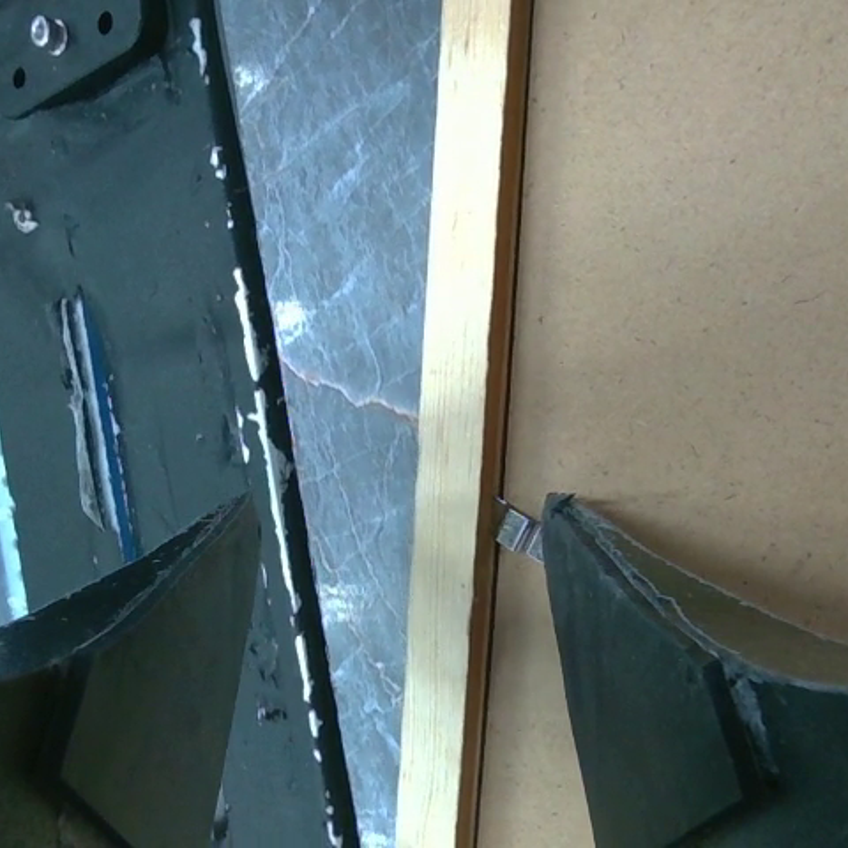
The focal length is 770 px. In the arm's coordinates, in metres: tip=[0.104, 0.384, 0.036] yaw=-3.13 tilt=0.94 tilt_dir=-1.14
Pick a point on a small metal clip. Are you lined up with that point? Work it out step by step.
Small metal clip: at (516, 537)
Going straight down, the gripper lands at: (432, 501)
Gap right in the image ≈ 0.016 m
Gap up in the image ≈ -0.007 m
Image right, in the arm's axes = (cos(yaw), sin(yaw)) = (cos(-3.13), sin(-3.13)) = (-1.000, -0.012)
Image up, in the arm's axes = (-sin(yaw), cos(yaw)) = (0.012, -1.000)
Move = gap right · image right + gap up · image up = 0.016 · (-1.000, -0.012) + (-0.007) · (0.012, -1.000) = (-0.016, 0.007) m
Target = tip + move = (0.104, 0.384) + (-0.016, 0.007) = (0.088, 0.391) m
Length of the move = √((-0.016)² + 0.007²) = 0.017 m
Lined up (within 0.02 m)? 0.017 < 0.02, so yes
